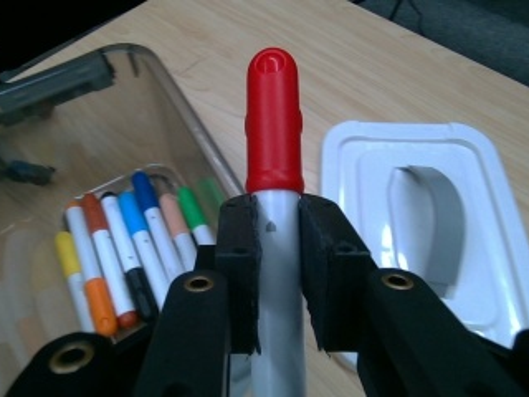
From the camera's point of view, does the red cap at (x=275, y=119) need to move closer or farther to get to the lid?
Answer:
farther
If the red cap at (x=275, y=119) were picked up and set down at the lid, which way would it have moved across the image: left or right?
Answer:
right
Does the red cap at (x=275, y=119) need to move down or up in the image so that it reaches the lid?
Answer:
down
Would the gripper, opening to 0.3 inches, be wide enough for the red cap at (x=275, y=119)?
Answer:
no
